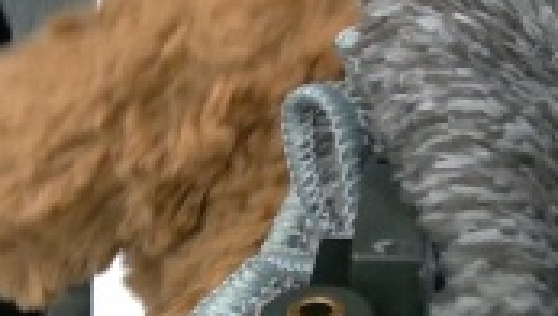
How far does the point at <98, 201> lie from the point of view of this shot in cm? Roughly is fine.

14 centimetres

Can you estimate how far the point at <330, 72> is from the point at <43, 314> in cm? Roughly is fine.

26 centimetres

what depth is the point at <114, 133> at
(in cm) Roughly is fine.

14 centimetres

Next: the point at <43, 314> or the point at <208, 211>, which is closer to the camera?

The point at <208, 211>

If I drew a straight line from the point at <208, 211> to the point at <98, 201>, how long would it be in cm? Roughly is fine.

2 centimetres

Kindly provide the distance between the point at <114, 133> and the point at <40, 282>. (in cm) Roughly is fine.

3 centimetres

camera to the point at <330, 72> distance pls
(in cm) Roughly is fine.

15 centimetres

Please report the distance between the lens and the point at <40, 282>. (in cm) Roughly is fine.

15 centimetres

